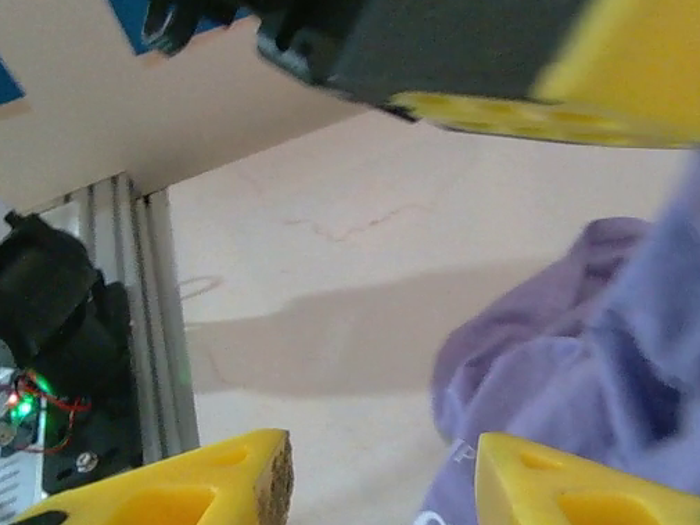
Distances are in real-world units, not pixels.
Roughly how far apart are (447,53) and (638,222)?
1.291 ft

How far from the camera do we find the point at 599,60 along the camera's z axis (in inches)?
2.68

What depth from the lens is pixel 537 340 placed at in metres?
0.33

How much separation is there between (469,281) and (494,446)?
36.5 centimetres

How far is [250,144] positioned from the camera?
0.73m

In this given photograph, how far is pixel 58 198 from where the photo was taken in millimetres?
679

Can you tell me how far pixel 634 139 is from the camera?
85 millimetres

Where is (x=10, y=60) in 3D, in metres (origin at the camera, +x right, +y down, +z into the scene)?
(-0.348, -0.208, 0.572)

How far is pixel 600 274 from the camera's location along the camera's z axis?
39.3cm

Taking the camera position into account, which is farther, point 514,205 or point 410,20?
point 514,205

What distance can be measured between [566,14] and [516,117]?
1.8 cm

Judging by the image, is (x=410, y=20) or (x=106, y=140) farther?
(x=106, y=140)

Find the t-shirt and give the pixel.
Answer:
[657,346]

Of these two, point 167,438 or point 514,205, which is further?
point 514,205

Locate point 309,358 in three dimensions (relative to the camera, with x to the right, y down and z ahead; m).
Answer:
(-0.031, 0.074, 0.425)

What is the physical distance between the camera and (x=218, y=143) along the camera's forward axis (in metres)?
0.71

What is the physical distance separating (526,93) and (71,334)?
0.41 m

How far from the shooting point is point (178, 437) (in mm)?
404
